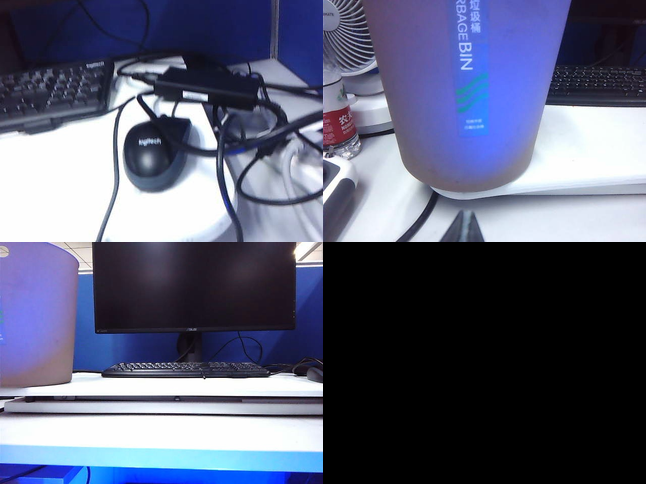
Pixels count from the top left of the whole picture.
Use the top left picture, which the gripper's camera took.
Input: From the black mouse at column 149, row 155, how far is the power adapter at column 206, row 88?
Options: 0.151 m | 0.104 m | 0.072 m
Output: 0.151 m
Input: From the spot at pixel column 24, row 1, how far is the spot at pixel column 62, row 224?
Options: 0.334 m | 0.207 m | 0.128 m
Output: 0.334 m
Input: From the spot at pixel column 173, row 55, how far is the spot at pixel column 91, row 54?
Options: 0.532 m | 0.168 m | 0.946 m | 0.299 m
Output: 0.168 m
